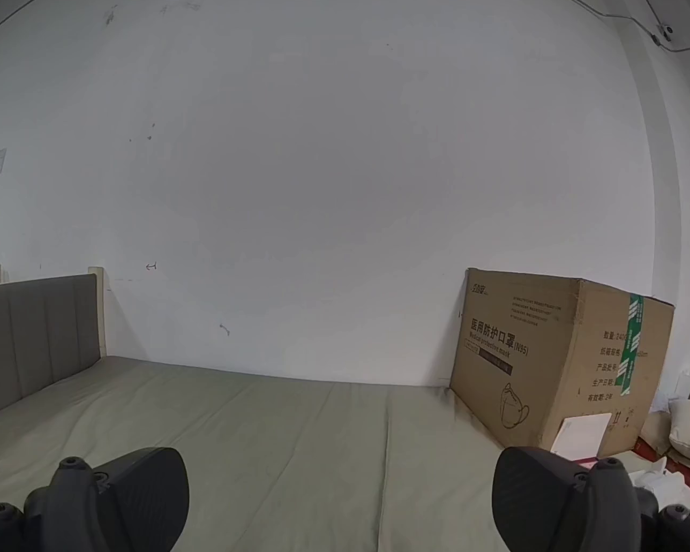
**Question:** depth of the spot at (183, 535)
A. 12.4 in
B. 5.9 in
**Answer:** A. 12.4 in

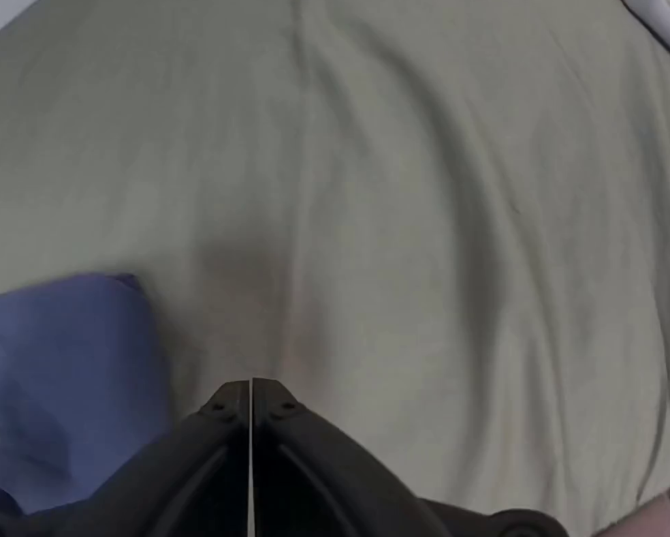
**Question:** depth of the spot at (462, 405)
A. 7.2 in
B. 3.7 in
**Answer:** A. 7.2 in

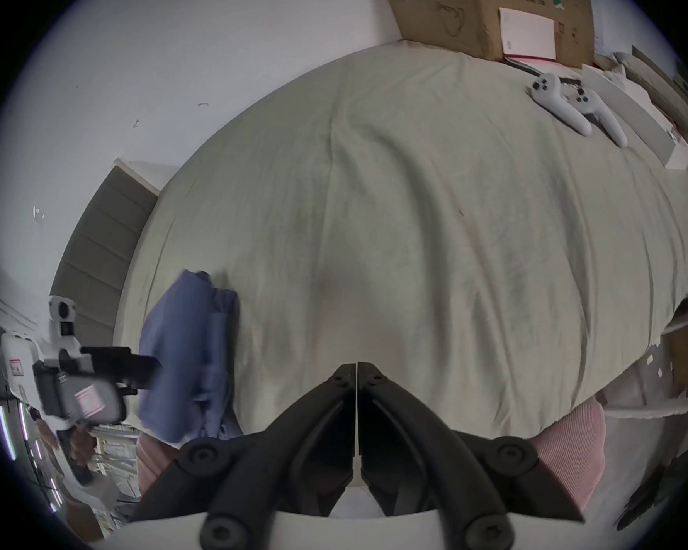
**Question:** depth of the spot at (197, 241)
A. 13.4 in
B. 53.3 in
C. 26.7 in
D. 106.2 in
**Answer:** A. 13.4 in

